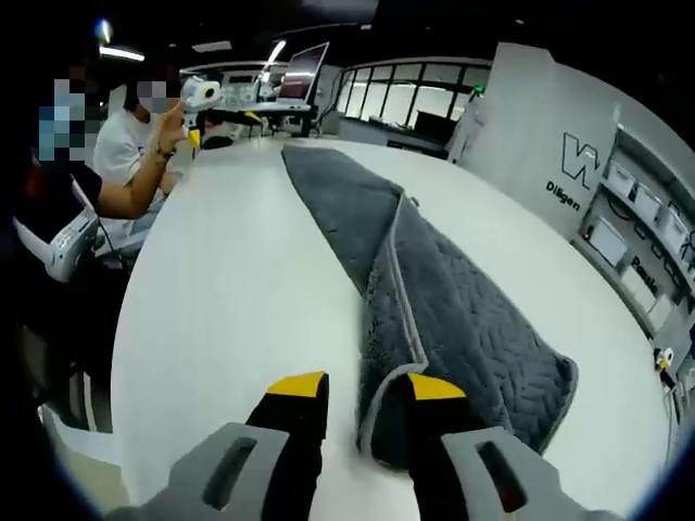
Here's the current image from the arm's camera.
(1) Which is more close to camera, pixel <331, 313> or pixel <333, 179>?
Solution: pixel <331, 313>
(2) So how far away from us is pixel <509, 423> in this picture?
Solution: 11.2 centimetres
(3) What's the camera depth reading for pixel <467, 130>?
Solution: 208.1 centimetres
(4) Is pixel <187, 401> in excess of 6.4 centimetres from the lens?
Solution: yes
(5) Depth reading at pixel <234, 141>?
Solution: 58.3 centimetres
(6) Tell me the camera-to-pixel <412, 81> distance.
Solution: 349.3 centimetres
